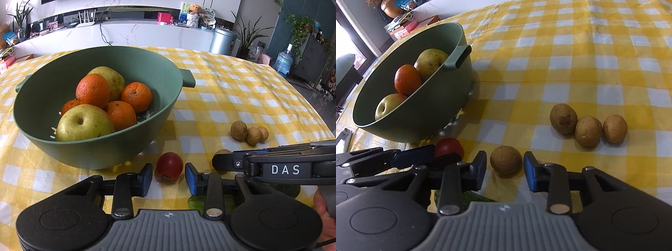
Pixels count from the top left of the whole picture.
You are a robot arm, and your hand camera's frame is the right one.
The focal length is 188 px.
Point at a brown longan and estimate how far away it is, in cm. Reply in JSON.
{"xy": [506, 160], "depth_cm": 16.1}
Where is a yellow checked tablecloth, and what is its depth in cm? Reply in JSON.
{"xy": [608, 56], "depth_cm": 21.8}
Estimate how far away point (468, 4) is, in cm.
161.4
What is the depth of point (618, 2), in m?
0.30
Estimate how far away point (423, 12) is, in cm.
178.0
